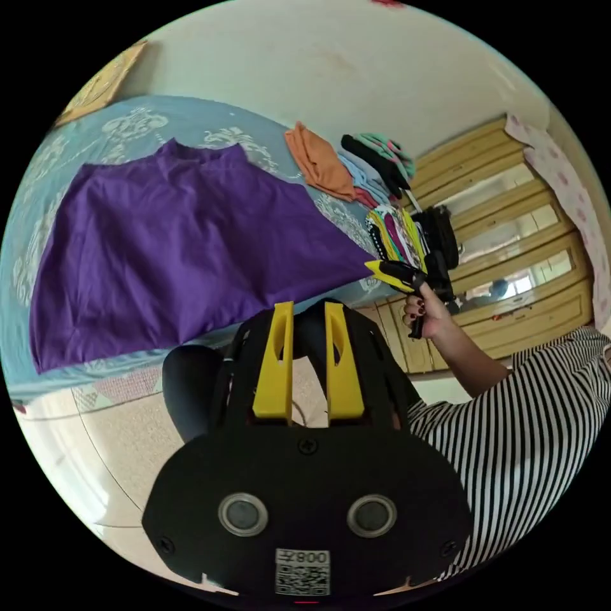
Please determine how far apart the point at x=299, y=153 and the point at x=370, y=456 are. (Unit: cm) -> About 87.1 centimetres apart.
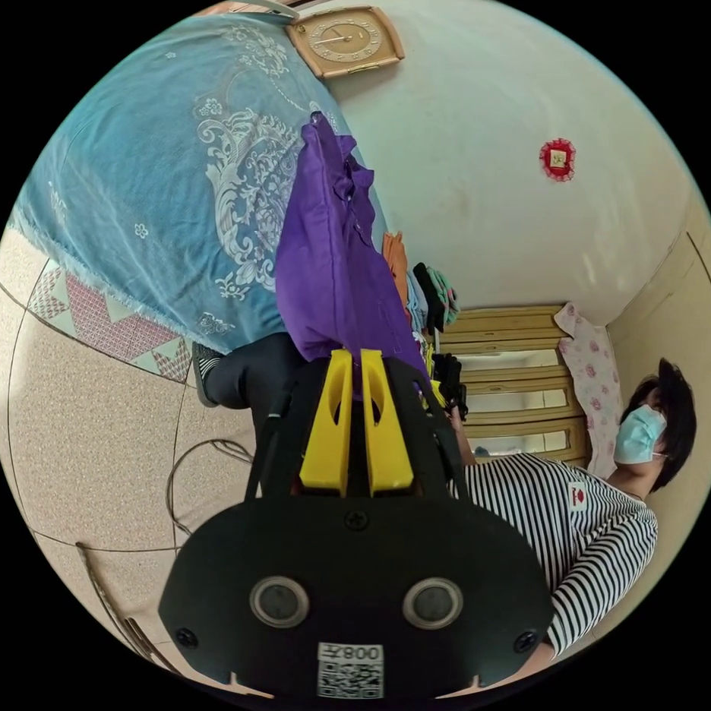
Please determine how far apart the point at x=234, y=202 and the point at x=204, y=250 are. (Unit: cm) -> About 8.4 centimetres apart.
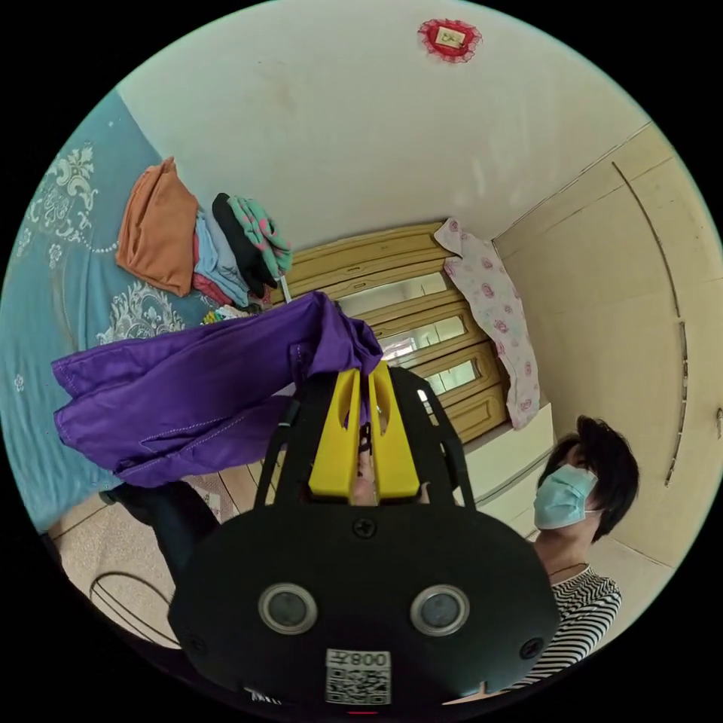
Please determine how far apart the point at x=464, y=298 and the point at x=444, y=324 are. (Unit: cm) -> About 28.7 centimetres apart.
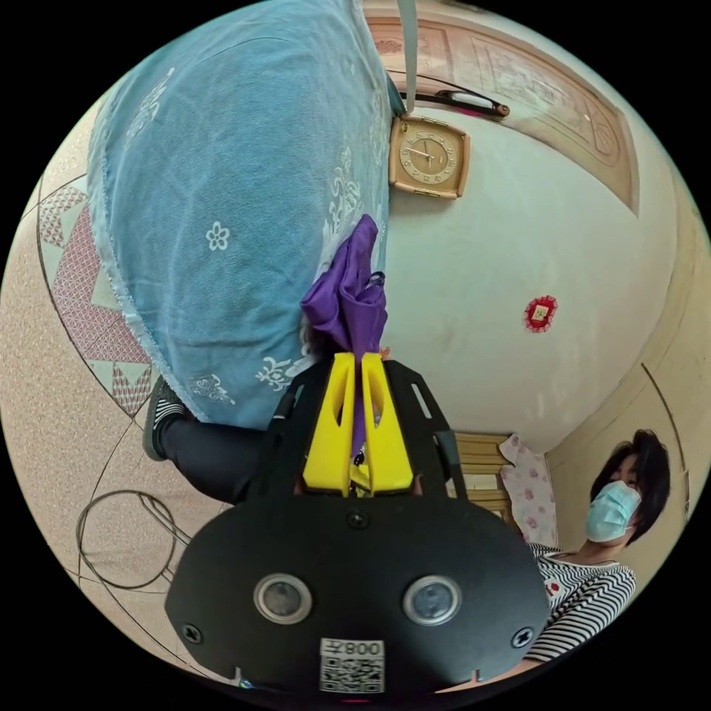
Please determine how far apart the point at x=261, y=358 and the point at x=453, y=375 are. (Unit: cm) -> About 161.1 centimetres apart.
